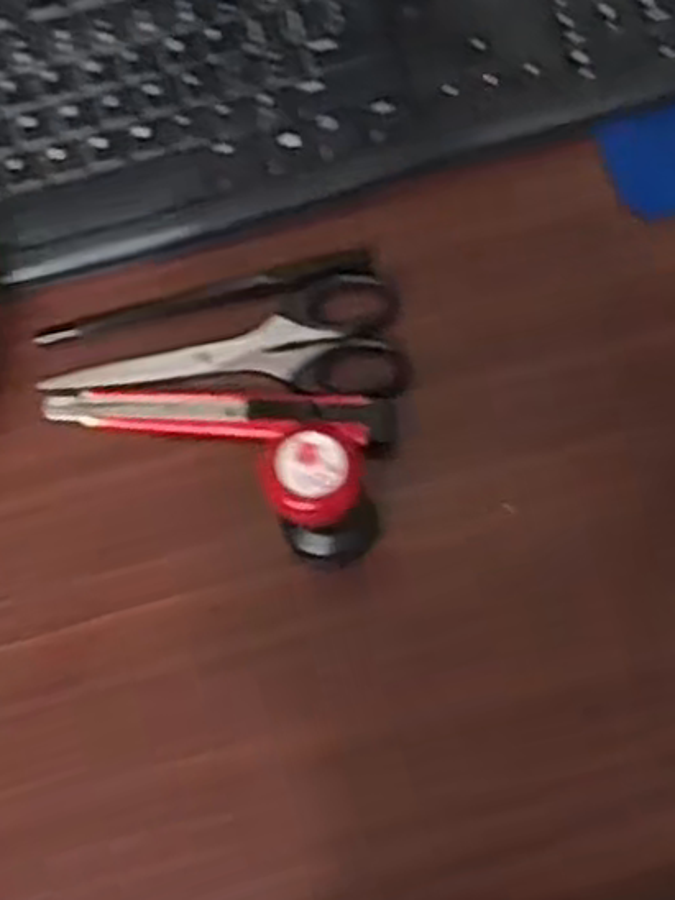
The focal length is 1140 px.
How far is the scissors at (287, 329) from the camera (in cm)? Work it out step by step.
Edge pixels: (42, 393), (371, 275)
Actual span across the line of sight ≈ 14.9 cm
Span in pixels = √((371 − 42)² + (393 − 275)²) = 350 px
Depth = focal length × actual span / span in pixels = 1140 × 14.9 / 350 = 48.5 cm
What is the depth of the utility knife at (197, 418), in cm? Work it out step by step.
Edge pixels: (42, 400), (396, 427)
Actual span across the line of sight ≈ 14.9 cm
Span in pixels = √((396 − 42)² + (427 − 400)²) = 355 px
Depth = focal length × actual span / span in pixels = 1140 × 14.9 / 355 = 47.8 cm
